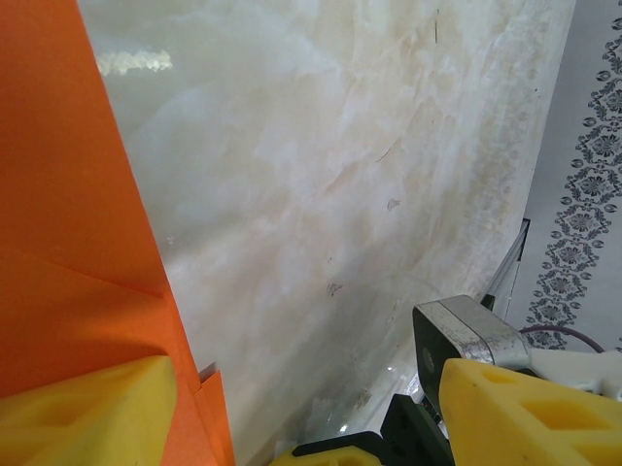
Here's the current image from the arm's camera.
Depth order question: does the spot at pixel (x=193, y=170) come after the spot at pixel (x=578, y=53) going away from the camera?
Nope.
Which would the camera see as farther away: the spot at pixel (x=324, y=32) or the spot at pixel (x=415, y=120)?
spot at pixel (x=415, y=120)
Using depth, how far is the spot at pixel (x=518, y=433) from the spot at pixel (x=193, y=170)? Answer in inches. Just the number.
3.2
